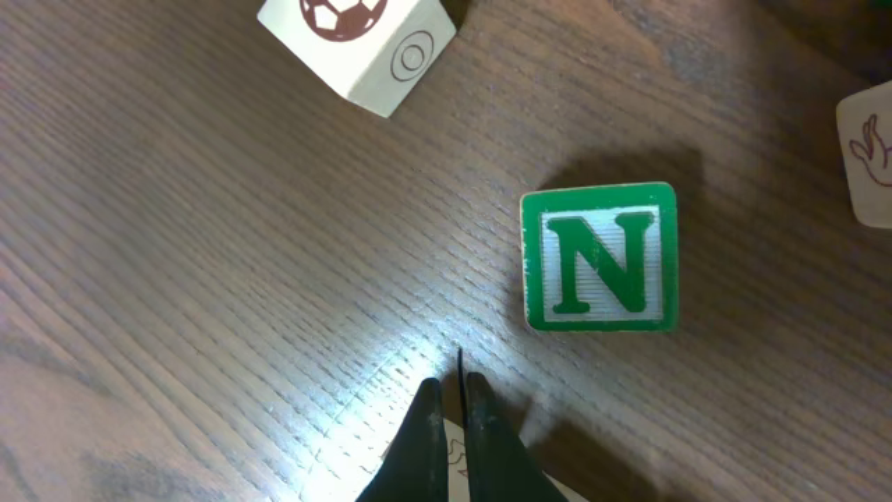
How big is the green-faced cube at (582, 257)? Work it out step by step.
Actual size ≈ 2.9 cm
Endpoints: (524, 259), (676, 256)
Size in pixels = √((676 - 524)² + (259 - 256)²) = 152 px
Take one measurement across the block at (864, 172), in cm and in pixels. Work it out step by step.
Actual size ≈ 2.9 cm
Endpoints: (864, 91), (864, 223)
Size in pixels = 223 - 91 = 132 px
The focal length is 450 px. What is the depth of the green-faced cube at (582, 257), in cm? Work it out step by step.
Depth = focal length · actual size / size in pixels = 450 · 2.9 / 152 = 8.6 cm
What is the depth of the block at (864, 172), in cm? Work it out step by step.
Depth = focal length · actual size / size in pixels = 450 · 2.9 / 132 = 9.9 cm
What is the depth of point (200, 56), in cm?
14.0
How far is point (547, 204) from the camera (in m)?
0.090
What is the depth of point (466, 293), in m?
0.127
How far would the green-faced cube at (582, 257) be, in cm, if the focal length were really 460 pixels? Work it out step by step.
Depth = focal length · actual size / size in pixels = 460 · 2.9 / 152 = 8.8 cm
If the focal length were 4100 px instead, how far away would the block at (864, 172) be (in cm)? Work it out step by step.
Depth = focal length · actual size / size in pixels = 4100 · 2.9 / 132 = 90.1 cm
